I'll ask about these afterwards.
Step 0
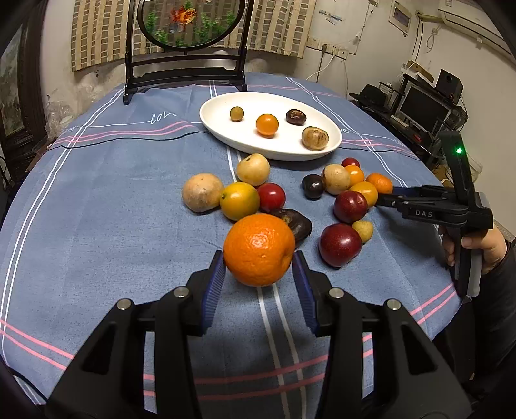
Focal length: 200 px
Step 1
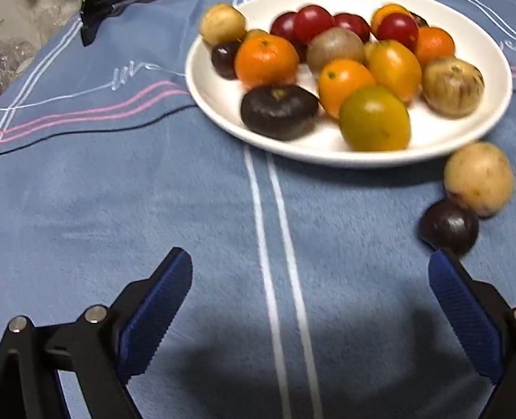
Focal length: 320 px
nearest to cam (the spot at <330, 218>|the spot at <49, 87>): spot at <330, 218>
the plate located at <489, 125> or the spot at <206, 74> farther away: spot at <206, 74>
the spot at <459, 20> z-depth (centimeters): 21
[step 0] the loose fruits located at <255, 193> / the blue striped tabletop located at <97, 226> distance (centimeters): 18
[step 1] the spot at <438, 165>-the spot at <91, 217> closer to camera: spot at <438, 165>
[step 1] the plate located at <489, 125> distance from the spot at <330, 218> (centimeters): 11
